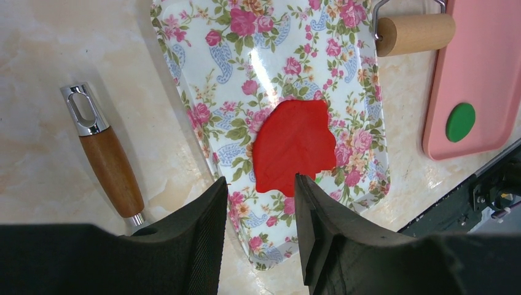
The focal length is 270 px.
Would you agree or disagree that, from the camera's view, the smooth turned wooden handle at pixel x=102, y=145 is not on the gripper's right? agree
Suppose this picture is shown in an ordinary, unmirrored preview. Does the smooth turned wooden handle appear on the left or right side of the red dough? left
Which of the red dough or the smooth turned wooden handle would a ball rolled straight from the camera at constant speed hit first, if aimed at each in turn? the smooth turned wooden handle
